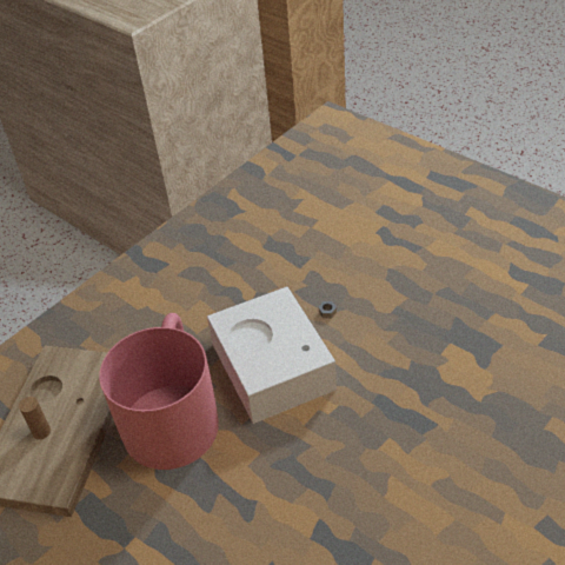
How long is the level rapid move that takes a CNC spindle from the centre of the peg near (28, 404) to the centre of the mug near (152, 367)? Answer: 9.3 cm
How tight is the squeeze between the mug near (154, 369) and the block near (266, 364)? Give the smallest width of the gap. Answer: 2.0 cm
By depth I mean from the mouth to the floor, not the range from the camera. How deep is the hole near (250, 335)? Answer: 0.5 cm
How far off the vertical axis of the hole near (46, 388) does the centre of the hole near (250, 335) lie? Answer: 16.0 cm
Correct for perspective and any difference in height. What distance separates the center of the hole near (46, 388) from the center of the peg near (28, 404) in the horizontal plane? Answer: 4.0 cm
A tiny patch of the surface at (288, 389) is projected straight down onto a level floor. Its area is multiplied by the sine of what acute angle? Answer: 0 degrees
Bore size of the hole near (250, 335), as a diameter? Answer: 3.4 cm
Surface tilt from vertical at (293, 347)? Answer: 90 degrees
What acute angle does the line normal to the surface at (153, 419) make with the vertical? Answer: 90 degrees
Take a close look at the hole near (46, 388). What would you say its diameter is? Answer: 2.5 cm
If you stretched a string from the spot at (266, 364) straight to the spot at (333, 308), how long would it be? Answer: 9.7 cm
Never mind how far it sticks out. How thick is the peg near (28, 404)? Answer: 1.3 cm
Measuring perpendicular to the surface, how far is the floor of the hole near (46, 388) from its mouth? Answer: 0.6 cm
